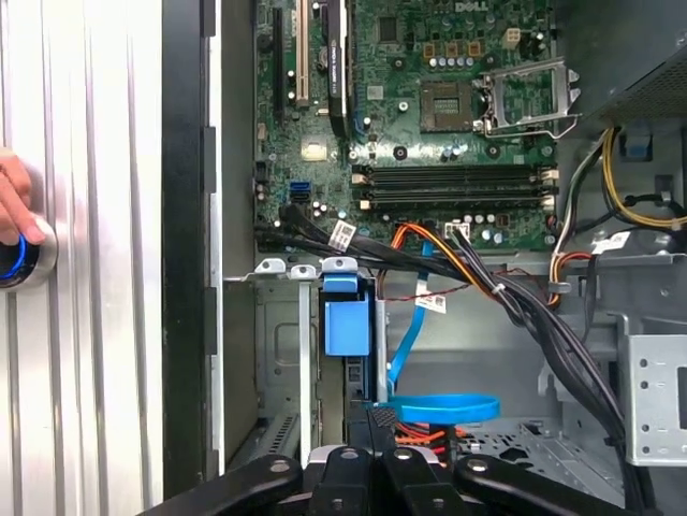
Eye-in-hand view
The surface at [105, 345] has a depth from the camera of 377 mm.
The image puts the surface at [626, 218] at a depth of 308 mm.
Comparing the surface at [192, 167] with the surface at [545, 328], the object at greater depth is the surface at [545, 328].
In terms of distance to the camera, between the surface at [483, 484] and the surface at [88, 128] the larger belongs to the surface at [88, 128].
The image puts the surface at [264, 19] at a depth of 357 mm.
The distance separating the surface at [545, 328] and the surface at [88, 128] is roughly 407 mm.
